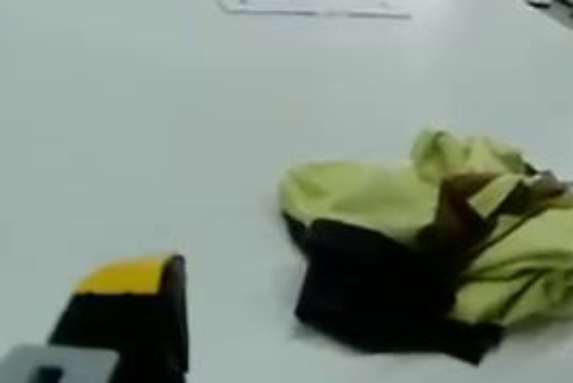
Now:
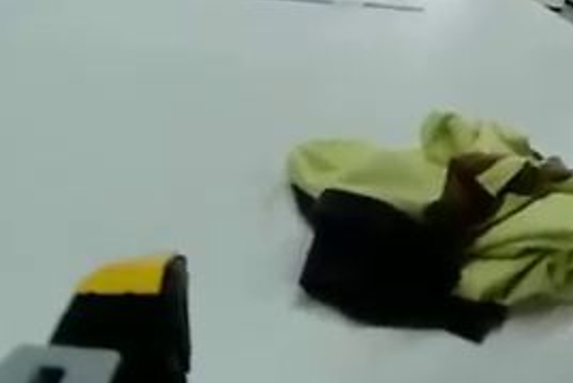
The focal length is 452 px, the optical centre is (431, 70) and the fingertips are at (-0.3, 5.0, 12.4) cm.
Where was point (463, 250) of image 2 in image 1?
[457, 273]
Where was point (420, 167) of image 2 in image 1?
[412, 188]
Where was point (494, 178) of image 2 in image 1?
[486, 200]
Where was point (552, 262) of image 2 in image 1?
[548, 280]
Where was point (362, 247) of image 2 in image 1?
[356, 275]
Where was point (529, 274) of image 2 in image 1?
[525, 295]
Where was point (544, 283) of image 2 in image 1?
[540, 302]
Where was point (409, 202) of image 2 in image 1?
[401, 228]
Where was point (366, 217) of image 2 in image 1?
[359, 246]
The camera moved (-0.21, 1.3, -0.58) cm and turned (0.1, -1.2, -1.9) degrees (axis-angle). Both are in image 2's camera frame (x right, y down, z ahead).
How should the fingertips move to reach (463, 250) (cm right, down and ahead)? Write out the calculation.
In image 1: (457, 273)
Lens distortion: too large to triangulate
Estimated depth ≈ 23.8 cm
Right of the camera ≈ 1.8 cm
Down from the camera ≈ 10.0 cm
From the fingertips = (right, down, depth) − fingertips = (1.8, 10.0, 23.8) − (-0.3, 5.0, 12.4) = (2.1, 5.0, 11.4) cm
Between the fingers? no
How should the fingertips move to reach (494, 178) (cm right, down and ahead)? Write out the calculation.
In image 1: (486, 200)
Lens distortion: small
Corrected for the turn = (486, 200) rotated by (-0.1, 1.2, 1.9) degrees = (491, 203)
Shift in y = 203 − 178 = 25 px
Pixels from centre = 203 − 70 = 133 px
Depth = (focal length × move down − pixels from centre × move ahead) ÷ shift = (452 × 1.3 − 133 × (-0.58)) ÷ 25 = (587.6 − (-77.14)) ÷ 25 = 664.74 ÷ 25 = 26.6 cm
Right of the camera ≈ 3.8 cm
Down from the camera ≈ 6.5 cm
From the fingertips = (right, down, depth) − fingertips = (3.8, 6.5, 26.6) − (-0.3, 5.0, 12.4) = (4.1, 1.5, 14.2) cm
Between the fingers? no
